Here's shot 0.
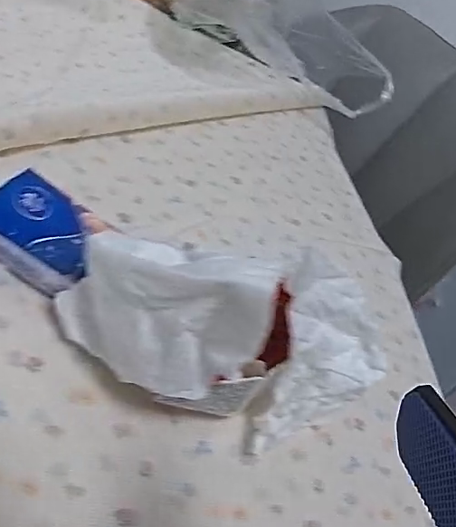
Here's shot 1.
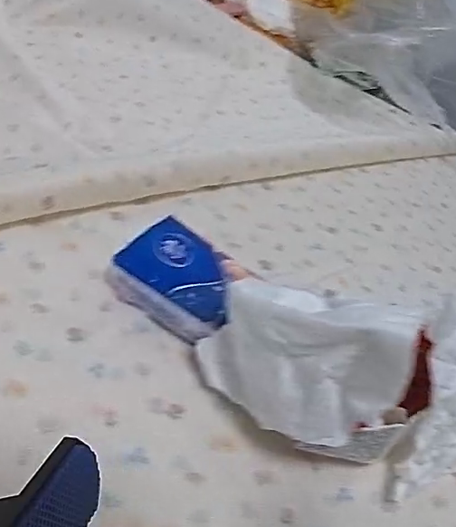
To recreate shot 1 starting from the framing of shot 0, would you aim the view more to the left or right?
left
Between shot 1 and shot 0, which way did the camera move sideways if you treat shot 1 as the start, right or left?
right
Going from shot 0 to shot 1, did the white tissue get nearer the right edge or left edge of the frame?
right edge
